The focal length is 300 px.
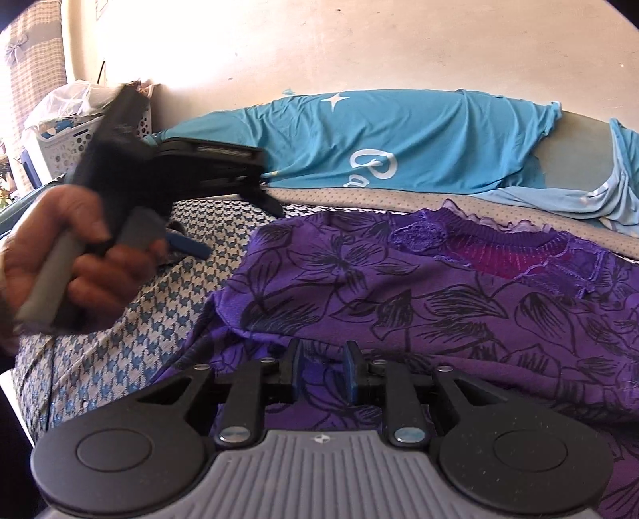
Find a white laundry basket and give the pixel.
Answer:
(68,136)

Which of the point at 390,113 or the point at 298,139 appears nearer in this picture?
the point at 390,113

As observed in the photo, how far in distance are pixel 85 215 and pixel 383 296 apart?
21.8 cm

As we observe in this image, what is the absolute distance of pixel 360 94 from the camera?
407 mm

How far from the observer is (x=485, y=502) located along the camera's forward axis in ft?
0.110

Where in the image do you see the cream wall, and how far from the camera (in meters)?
[360,48], 0.411 meters

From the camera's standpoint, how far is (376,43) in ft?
1.291

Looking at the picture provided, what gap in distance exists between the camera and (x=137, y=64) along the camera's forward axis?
64.4cm

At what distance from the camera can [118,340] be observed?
25.4 cm

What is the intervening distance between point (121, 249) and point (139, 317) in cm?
16.4

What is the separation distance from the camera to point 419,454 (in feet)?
0.164

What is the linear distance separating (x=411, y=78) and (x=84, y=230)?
1.651ft

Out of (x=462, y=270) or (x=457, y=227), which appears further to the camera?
(x=457, y=227)

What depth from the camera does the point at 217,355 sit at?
23.0cm

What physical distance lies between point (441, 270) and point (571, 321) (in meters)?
0.122

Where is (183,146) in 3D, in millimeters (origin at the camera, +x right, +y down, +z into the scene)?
(-94, -89, 174)

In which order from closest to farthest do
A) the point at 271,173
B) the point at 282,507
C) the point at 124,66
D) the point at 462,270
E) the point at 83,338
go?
1. the point at 282,507
2. the point at 462,270
3. the point at 83,338
4. the point at 271,173
5. the point at 124,66

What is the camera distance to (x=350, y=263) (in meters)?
0.263

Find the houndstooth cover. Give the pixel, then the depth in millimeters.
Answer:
(120, 343), 252 millimeters

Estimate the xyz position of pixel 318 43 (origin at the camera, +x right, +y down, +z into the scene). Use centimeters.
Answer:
(-0.4, -44.1, 43.6)
